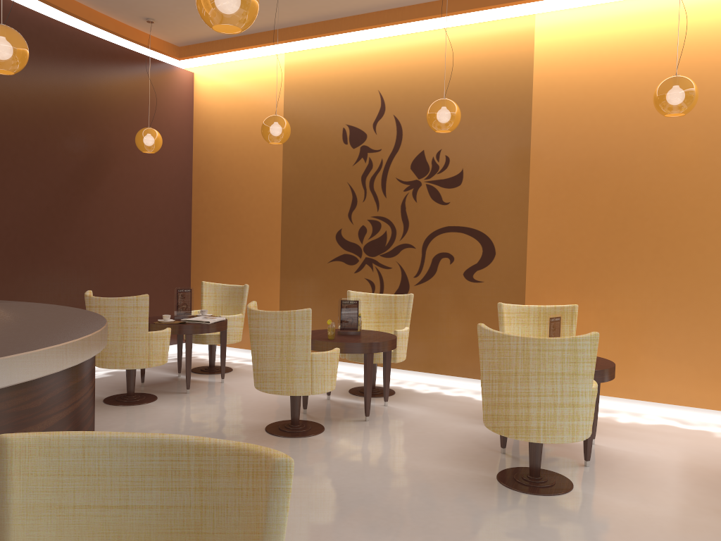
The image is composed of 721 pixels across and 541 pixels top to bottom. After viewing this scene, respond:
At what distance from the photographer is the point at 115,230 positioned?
24.5 ft

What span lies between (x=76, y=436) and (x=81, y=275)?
19.7ft

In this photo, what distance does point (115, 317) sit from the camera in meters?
5.43

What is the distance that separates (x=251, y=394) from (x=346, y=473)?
2.28 meters

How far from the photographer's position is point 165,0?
21.4 ft

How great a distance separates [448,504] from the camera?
363 centimetres

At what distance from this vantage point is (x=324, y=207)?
7558 millimetres

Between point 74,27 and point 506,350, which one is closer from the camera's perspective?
point 506,350

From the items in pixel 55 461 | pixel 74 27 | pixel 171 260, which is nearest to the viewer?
pixel 55 461

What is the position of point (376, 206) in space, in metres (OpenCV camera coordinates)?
(0.18, -0.74, 7.22)

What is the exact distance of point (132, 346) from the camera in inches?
216

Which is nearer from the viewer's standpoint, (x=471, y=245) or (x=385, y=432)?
(x=385, y=432)

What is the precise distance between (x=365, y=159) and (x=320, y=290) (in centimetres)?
167

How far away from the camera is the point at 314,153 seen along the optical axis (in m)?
7.62

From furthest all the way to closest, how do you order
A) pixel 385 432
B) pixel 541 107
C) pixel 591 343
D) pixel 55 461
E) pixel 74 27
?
pixel 74 27
pixel 541 107
pixel 385 432
pixel 591 343
pixel 55 461

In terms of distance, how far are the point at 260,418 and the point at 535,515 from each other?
2.57 meters

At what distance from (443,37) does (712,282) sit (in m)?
3.67

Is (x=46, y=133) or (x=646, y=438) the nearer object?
(x=646, y=438)

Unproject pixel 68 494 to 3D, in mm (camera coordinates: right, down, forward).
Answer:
(-720, 552, 1541)

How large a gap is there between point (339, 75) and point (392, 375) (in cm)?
359

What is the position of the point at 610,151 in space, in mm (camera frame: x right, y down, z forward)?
(2399, -1137, 5985)

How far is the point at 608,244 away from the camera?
6.01 m

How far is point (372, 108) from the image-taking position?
7.22m
